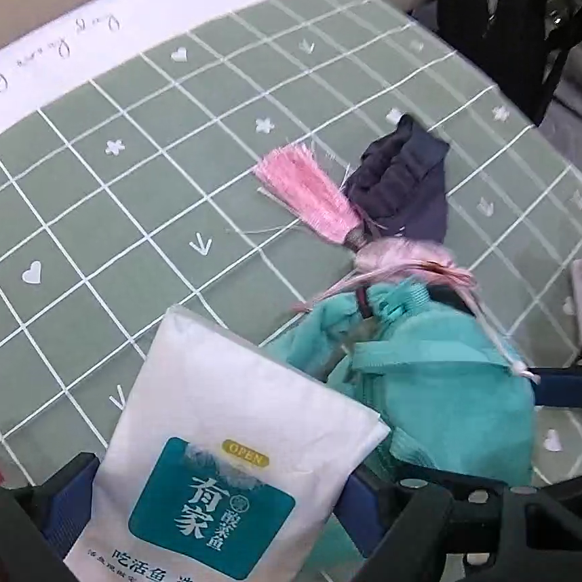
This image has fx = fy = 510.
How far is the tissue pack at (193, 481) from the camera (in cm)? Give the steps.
True size: about 5.8 cm
Edges: (111, 438), (312, 545)
Size in the image = sqrt((312 - 111)^2 + (545 - 438)^2) = 228 px
Distance from the camera = focal length * true size / size in the image = 510 * 5.8 / 228 = 13.0 cm
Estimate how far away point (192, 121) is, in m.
0.331
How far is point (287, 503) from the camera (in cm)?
12.0
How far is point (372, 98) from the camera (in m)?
0.345
